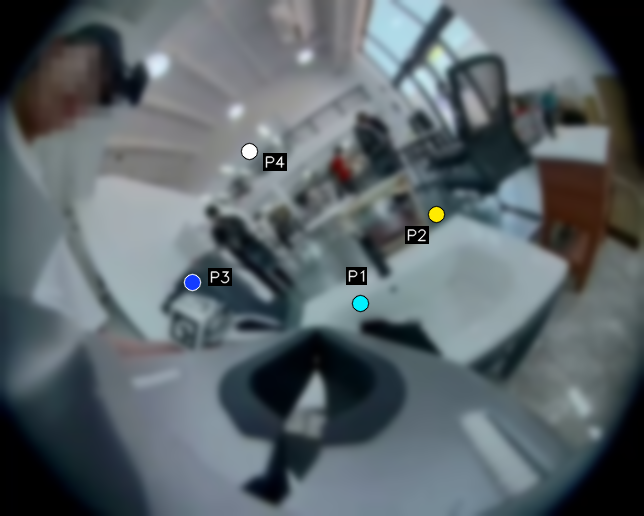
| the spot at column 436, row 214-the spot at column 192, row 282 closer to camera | the spot at column 192, row 282 |
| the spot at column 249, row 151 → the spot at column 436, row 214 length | 21ft |
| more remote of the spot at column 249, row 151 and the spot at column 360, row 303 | the spot at column 249, row 151 |
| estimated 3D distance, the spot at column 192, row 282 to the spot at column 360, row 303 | 5ft |
